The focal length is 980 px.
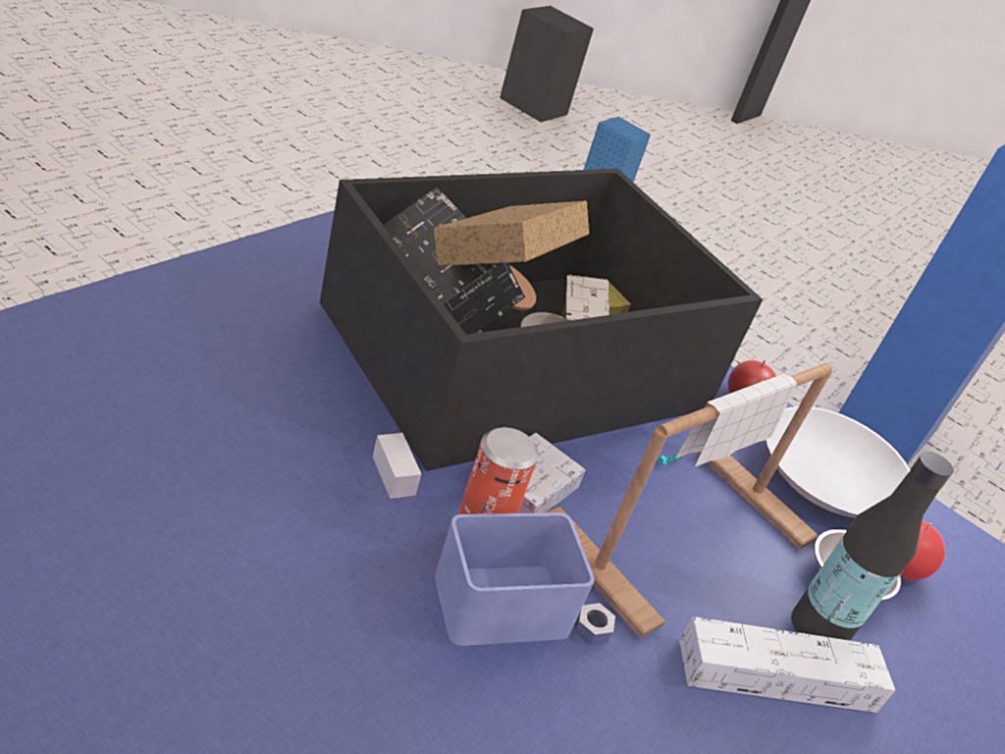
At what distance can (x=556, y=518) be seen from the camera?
2.968 ft

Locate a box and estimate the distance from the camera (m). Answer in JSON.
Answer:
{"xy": [510, 234], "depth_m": 0.962}

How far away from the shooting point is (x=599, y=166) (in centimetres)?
265.5

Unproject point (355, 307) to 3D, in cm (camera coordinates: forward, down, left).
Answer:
(110.6, -7.8, 16.6)

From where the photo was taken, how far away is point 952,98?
403.2cm

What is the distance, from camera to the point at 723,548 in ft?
3.393

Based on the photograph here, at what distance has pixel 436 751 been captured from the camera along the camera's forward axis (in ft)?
2.534

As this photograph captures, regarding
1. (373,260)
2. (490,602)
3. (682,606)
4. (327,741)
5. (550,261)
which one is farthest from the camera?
(550,261)

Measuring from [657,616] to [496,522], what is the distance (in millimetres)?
181

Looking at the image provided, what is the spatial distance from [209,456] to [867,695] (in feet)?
2.161

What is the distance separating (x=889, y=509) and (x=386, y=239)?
555 mm

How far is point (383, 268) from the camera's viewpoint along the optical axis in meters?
1.031

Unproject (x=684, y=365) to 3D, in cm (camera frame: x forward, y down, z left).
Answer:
(112.8, -1.3, -21.0)

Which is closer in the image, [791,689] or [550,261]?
[791,689]

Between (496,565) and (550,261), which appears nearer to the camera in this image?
(496,565)

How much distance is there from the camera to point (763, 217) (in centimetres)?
320.6

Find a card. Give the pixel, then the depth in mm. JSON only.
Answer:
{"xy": [586, 297], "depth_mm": 1247}

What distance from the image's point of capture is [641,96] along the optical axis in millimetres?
3800

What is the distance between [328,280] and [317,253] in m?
0.129
